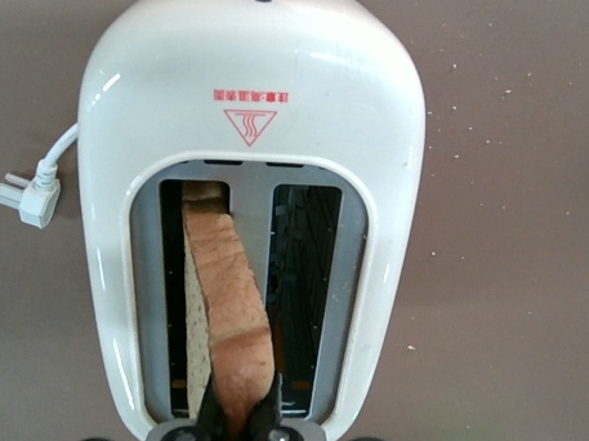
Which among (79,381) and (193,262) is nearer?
(193,262)

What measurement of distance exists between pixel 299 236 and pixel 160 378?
0.091 metres

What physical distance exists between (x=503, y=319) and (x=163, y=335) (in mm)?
332

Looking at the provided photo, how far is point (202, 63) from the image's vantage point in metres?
0.150

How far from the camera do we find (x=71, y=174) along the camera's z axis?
0.335 meters

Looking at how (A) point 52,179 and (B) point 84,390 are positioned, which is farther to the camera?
(B) point 84,390

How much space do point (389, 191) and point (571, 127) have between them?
0.242 meters

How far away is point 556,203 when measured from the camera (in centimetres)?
38.3

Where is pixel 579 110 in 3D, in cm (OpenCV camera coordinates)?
(19.5, -7.6, 34.6)

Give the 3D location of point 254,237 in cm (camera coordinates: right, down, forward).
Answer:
(-1.5, 0.7, 19.0)

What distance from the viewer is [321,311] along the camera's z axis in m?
0.212

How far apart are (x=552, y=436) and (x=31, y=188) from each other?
545 mm

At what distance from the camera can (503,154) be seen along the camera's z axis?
0.358m

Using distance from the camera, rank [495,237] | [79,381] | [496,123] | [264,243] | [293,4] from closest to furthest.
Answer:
[293,4] → [264,243] → [496,123] → [495,237] → [79,381]

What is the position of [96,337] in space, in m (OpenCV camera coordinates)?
(-0.166, 0.098, 0.412)

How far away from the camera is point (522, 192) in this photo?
375 mm

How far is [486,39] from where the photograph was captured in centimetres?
31.5

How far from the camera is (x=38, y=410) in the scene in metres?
0.451

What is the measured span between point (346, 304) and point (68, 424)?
1.252ft

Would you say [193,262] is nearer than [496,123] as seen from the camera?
Yes

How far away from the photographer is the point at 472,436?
1.702 feet

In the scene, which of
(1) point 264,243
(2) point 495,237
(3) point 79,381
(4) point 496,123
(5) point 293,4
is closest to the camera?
(5) point 293,4

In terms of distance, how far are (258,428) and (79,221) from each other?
0.277 meters
